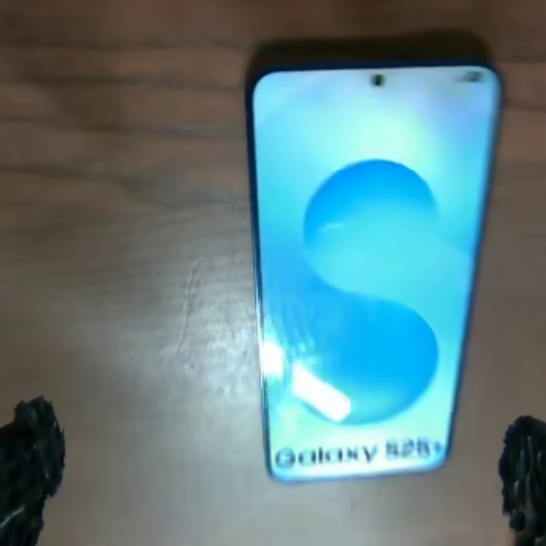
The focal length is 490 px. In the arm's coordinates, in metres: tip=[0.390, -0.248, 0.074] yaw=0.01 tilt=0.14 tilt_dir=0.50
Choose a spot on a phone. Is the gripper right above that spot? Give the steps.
Phone: at (373, 135)
Where the gripper would land: (250, 291)
Gap right in the image ≈ 0.036 m
Gap up in the image ≈ 0.050 m
Image right, in the arm's axes = (cos(yaw), sin(yaw)) = (cos(0.01), sin(0.01)) = (1.000, 0.010)
Image up, in the arm's axes = (-sin(yaw), cos(yaw)) = (-0.010, 1.000)
Move = gap right × image right + gap up × image up = 0.036 × (1.000, 0.010) + 0.050 × (-0.010, 1.000) = (0.035, 0.050) m
Target = tip + move = (0.390, -0.248) + (0.035, 0.050) = (0.425, -0.198) m
Distance to move = √(0.035² + 0.050²) = 0.061 m
Lined up (within 0.02 m)? 0.061 ≥ 0.02, so no
